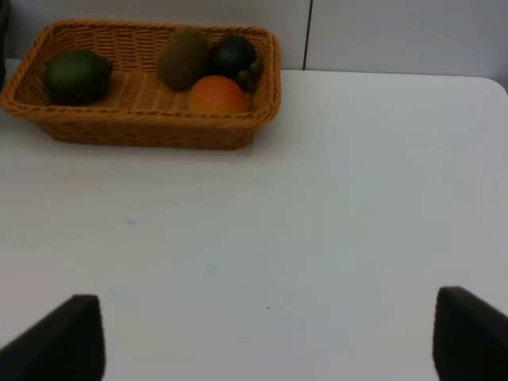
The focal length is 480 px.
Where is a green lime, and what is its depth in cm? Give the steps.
Location: (76, 77)
Endpoints: (44, 77), (110, 77)
Apparent size = 110 - 44 = 66 px
Actual size ≈ 8.5 cm
Distance = focal length × actual size / apparent size = 480 × 8.5 / 66 = 61.8 cm
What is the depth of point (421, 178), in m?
0.577
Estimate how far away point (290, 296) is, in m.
0.465
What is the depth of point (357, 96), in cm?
69.3
